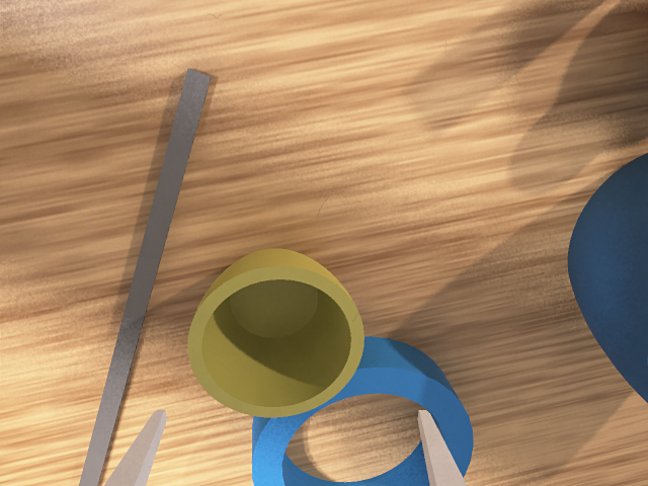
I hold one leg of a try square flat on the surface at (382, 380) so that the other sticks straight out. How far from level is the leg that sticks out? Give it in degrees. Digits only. 90
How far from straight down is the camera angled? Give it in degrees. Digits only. 22
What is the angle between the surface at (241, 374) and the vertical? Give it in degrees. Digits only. 10
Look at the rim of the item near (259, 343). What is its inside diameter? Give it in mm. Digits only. 52
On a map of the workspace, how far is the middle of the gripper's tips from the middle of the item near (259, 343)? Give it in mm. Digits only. 7
